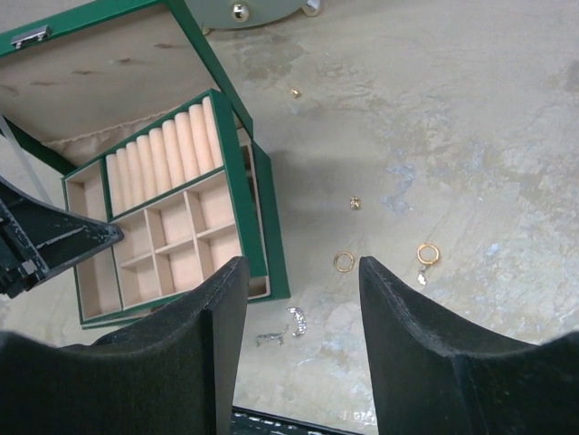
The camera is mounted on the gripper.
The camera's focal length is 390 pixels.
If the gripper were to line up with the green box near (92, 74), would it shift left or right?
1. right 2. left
2. left
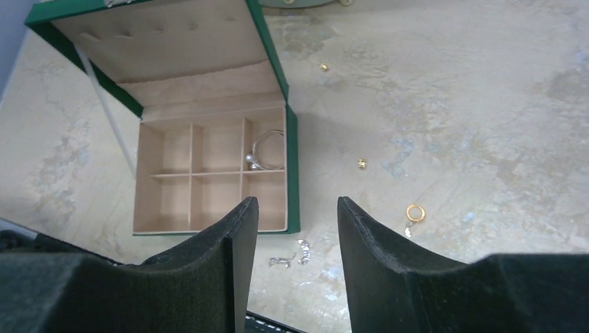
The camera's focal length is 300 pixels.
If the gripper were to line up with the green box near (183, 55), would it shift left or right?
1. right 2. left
2. left
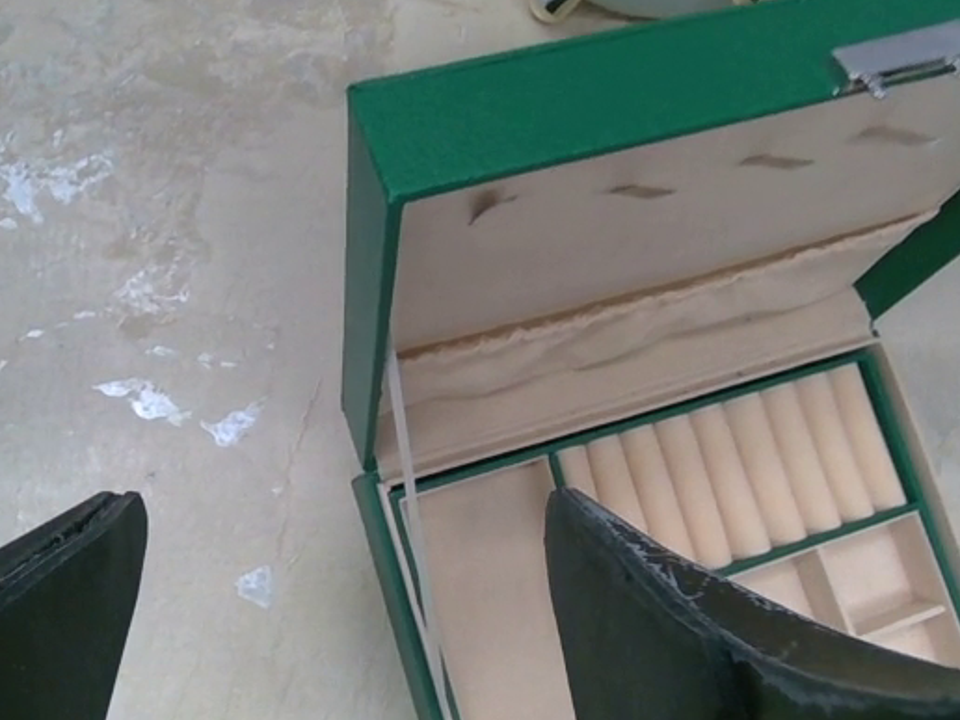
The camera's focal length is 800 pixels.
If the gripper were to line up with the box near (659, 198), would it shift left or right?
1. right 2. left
1. right
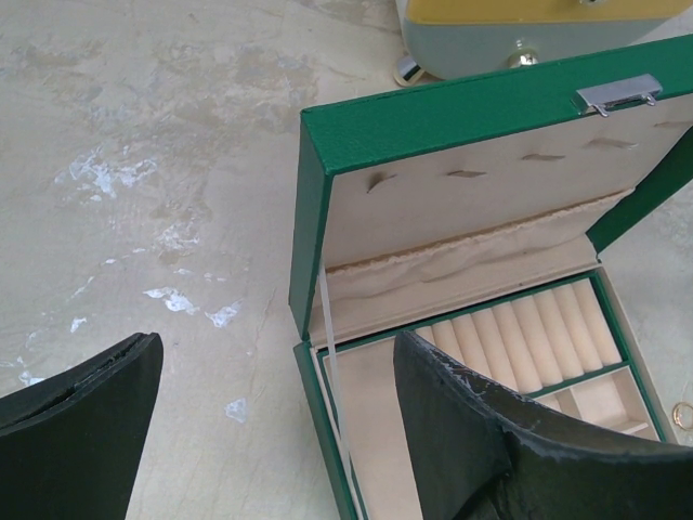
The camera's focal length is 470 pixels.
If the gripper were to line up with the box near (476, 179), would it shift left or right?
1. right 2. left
1. right
